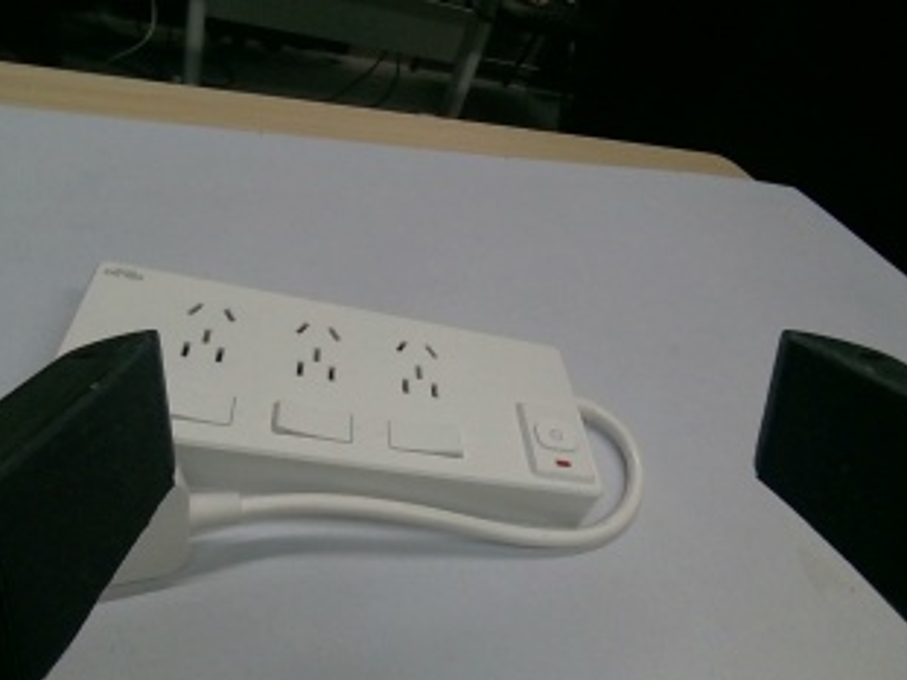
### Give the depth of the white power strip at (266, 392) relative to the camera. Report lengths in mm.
Approximately 239 millimetres.

